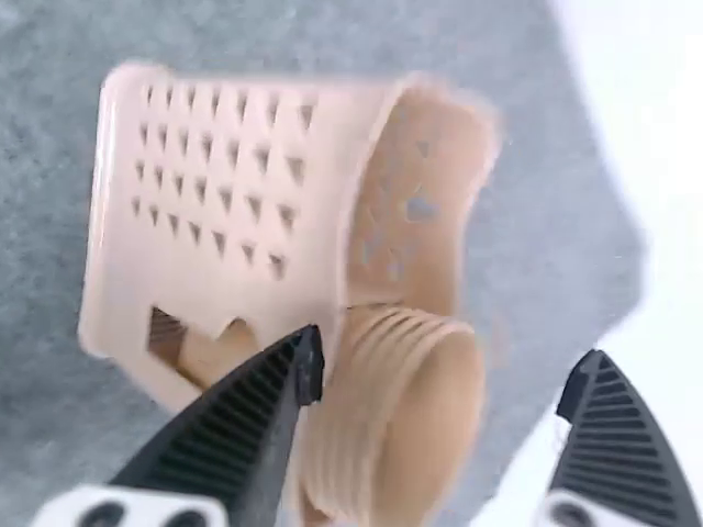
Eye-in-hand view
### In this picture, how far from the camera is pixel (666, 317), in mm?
It's 489 mm away.

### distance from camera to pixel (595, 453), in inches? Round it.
I'd say 3 in.

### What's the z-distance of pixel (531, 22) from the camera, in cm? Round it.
38 cm, roughly.

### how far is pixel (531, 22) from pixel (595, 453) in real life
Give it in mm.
roughly 375 mm

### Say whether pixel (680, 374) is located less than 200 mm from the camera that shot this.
no

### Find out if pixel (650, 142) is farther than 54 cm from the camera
no

